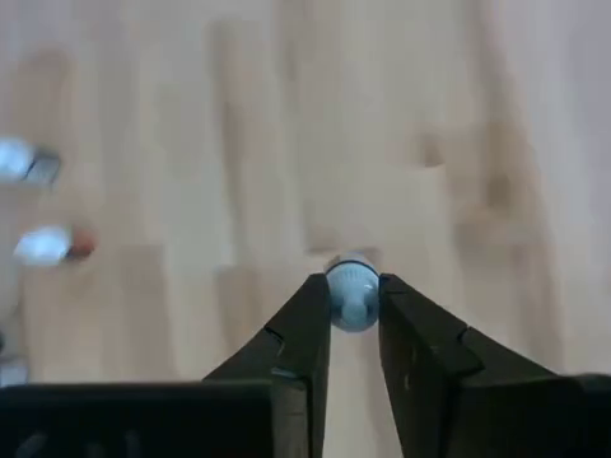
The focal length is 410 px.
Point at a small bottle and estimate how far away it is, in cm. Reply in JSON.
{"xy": [15, 163], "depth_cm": 22.0}
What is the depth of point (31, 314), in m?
0.249
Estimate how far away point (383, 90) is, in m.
0.257
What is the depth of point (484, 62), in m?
0.258
